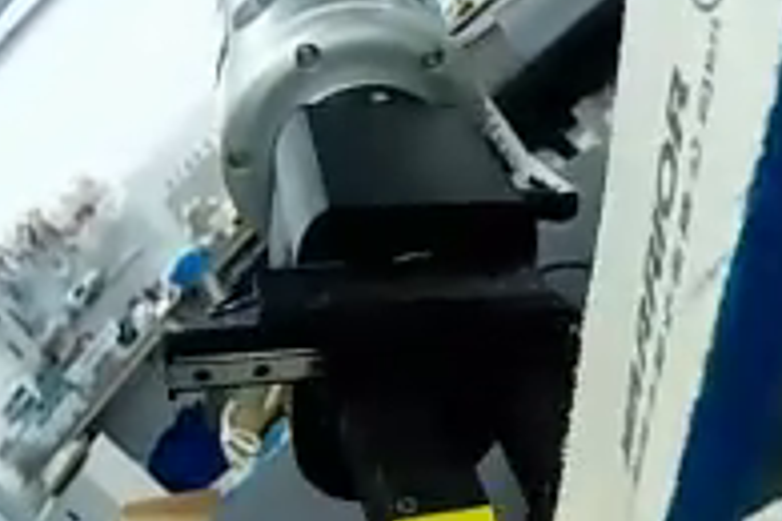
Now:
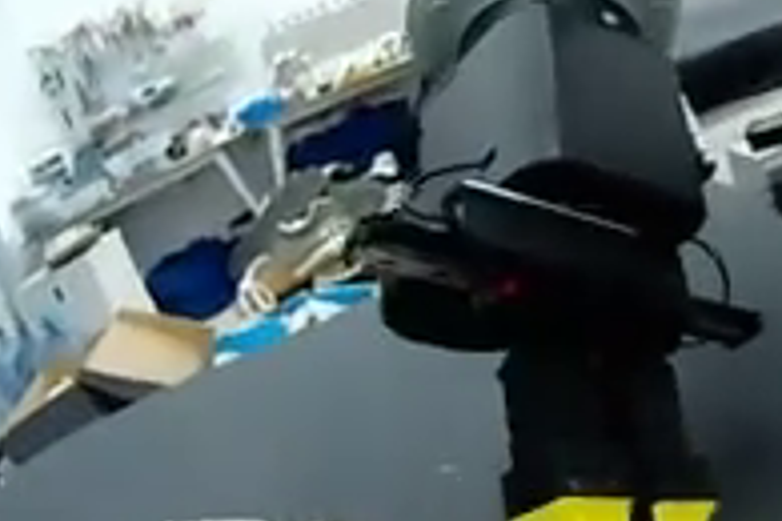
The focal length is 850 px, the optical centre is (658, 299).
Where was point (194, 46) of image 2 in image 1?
[102, 231]
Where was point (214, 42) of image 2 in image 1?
[120, 220]
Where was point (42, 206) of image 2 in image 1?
[25, 441]
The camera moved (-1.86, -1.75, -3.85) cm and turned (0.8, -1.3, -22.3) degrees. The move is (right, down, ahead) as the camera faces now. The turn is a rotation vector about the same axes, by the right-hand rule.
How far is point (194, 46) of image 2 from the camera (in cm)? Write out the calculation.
Same point in image 1: (102, 231)
Lens distortion: too large to triangulate
Depth ~ 407.5 cm
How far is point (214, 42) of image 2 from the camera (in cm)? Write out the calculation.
Same point in image 1: (120, 220)
Lens distortion: too large to triangulate
Depth ~ 410.3 cm
